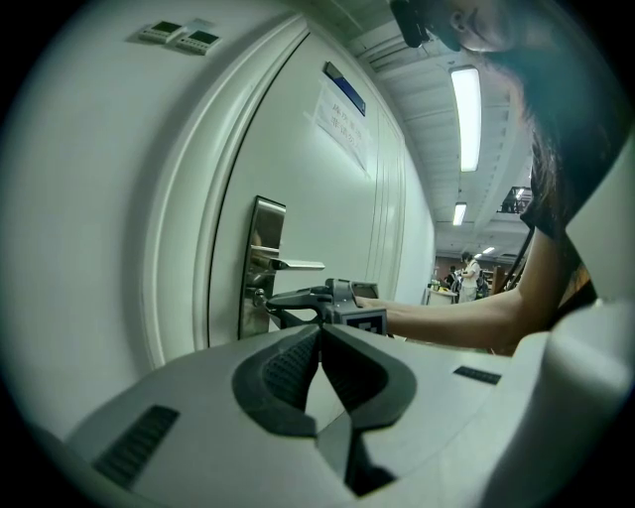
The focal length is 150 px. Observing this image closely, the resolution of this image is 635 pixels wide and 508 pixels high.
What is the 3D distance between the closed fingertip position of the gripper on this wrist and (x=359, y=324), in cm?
6.1

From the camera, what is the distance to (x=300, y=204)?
401mm

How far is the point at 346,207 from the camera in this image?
0.548 m

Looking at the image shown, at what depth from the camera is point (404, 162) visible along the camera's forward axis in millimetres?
1121

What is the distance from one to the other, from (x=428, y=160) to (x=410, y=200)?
0.919m

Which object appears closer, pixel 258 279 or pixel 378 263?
pixel 258 279

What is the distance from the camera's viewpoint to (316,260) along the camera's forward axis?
1.506 ft

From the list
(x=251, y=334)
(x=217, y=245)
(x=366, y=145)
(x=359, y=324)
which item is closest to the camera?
(x=359, y=324)

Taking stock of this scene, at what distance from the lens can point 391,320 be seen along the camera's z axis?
209mm

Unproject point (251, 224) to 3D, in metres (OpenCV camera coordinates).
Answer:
(-0.148, -0.063, 0.309)

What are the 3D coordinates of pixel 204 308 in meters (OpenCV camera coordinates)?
(-0.230, 0.111, 0.249)

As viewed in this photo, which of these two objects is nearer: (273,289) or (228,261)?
(228,261)

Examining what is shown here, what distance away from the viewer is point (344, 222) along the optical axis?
1.796 ft

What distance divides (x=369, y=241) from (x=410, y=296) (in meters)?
1.271

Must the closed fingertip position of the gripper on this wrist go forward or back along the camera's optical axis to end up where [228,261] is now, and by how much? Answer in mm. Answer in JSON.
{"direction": "forward", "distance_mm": 174}

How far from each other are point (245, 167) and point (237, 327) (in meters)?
0.365

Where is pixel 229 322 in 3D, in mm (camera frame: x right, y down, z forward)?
(-199, 155, 287)

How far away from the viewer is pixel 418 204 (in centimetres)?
153.8

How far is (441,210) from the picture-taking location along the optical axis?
8.535 feet

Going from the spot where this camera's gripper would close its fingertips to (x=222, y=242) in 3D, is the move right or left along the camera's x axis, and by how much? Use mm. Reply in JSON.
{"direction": "left", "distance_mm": 203}

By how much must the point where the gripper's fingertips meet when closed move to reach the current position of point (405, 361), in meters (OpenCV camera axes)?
(0.033, -0.002, -0.054)

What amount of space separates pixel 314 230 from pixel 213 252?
273 millimetres

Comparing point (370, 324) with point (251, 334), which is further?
point (251, 334)

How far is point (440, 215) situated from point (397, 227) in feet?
9.680

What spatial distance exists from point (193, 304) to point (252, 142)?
1.223 ft

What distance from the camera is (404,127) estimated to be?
118.2 cm

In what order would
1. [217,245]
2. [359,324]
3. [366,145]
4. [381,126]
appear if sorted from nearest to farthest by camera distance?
[359,324] → [217,245] → [366,145] → [381,126]
